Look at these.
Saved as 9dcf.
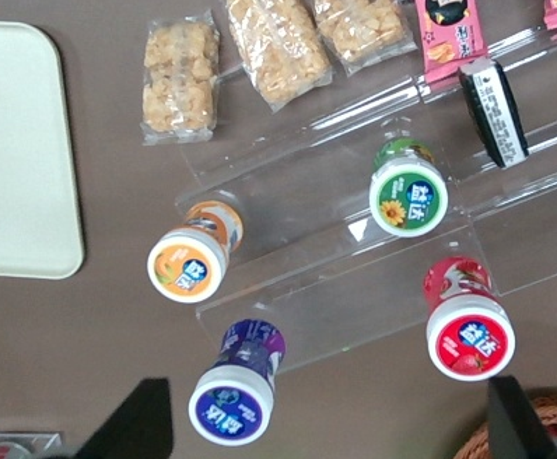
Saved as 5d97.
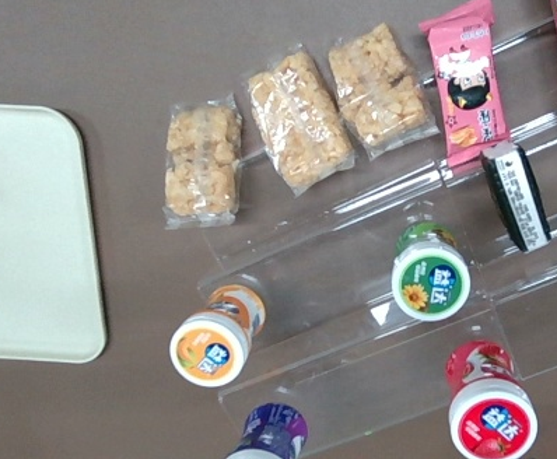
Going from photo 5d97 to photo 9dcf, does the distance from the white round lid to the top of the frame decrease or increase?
Decrease

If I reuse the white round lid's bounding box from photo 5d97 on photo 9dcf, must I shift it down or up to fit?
Up

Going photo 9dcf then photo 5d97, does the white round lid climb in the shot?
No

